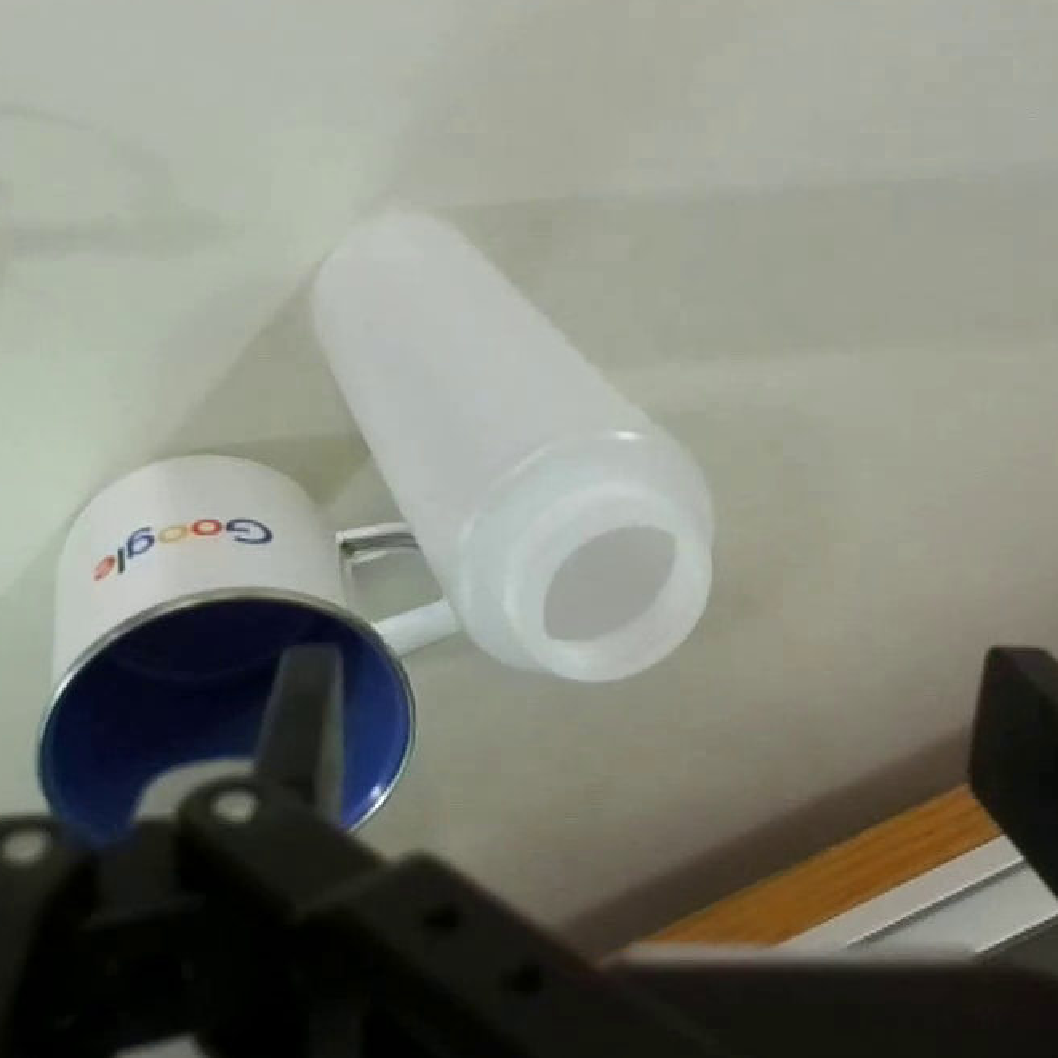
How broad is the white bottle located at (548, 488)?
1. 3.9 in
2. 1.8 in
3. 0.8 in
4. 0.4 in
2.
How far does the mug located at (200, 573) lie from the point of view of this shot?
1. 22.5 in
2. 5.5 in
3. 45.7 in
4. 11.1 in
4.
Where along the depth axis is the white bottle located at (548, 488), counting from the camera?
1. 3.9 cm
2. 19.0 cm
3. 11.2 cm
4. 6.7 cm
2.
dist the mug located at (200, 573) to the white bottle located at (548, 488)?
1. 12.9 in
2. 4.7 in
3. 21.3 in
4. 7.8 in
2.
